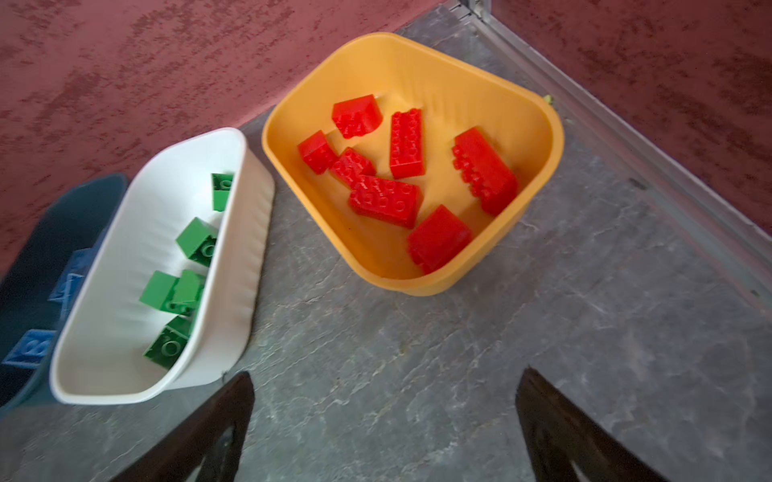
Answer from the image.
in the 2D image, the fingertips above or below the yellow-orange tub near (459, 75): below
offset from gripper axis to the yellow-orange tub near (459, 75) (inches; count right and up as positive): [2.6, 3.8]
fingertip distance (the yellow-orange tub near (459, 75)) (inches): 8.8
